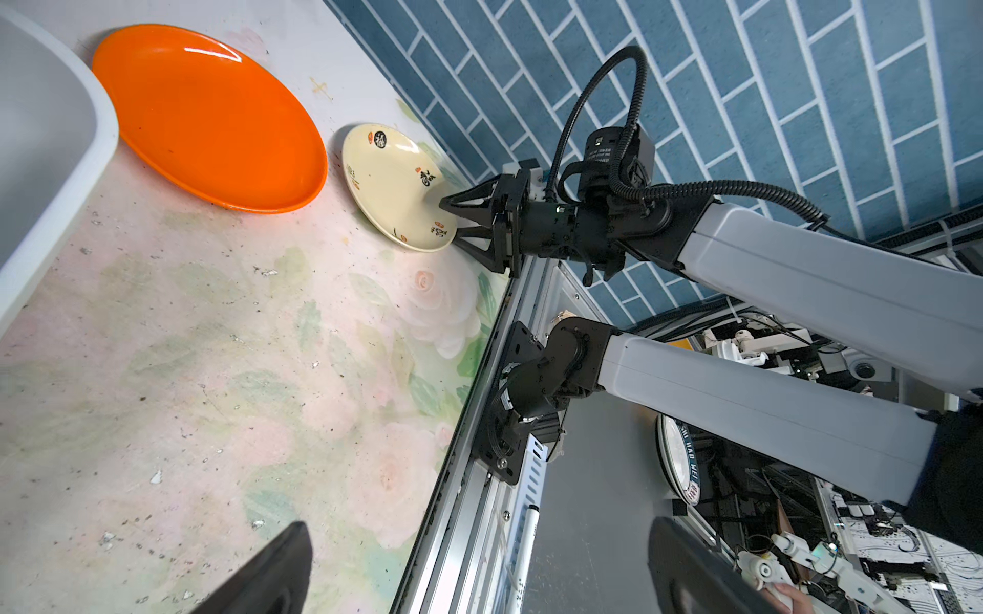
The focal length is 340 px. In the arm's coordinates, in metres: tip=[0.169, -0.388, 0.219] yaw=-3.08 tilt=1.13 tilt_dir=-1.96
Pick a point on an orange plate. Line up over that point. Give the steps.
Orange plate: at (208, 116)
Spot straight below the gripper: (258, 534)
Gap right in the picture ≈ -0.115 m
Gap up in the picture ≈ 0.283 m
Picture right, in the arm's axes = (cos(yaw), sin(yaw)) = (cos(-3.08), sin(-3.08)) = (-0.998, -0.062)
Picture up, in the arm's axes = (-sin(yaw), cos(yaw)) = (0.062, -0.998)
Move = gap right · picture right + gap up · picture up = -0.115 · (-0.998, -0.062) + 0.283 · (0.062, -0.998) = (0.132, -0.275) m
Target = tip + move = (0.169, -0.388) + (0.132, -0.275) = (0.301, -0.663) m
Distance to move = √(0.132² + (-0.275)²) = 0.305 m
Lined up before moving (within 0.02 m)? 0.305 ≥ 0.02, so no
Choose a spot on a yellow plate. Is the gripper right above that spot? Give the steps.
Yellow plate: at (387, 180)
Spot straight below the gripper: (258, 534)
Gap right in the picture ≈ 0.042 m
Gap up in the picture ≈ 0.342 m
Picture right, in the arm's axes = (cos(yaw), sin(yaw)) = (cos(-3.08), sin(-3.08)) = (-0.998, -0.062)
Picture up, in the arm's axes = (-sin(yaw), cos(yaw)) = (0.062, -0.998)
Move = gap right · picture right + gap up · picture up = 0.042 · (-0.998, -0.062) + 0.342 · (0.062, -0.998) = (-0.021, -0.344) m
Target = tip + move = (0.169, -0.388) + (-0.021, -0.344) = (0.148, -0.732) m
Distance to move = √((-0.021)² + (-0.344)²) = 0.345 m
Lined up (within 0.02 m)? 0.345 ≥ 0.02, so no
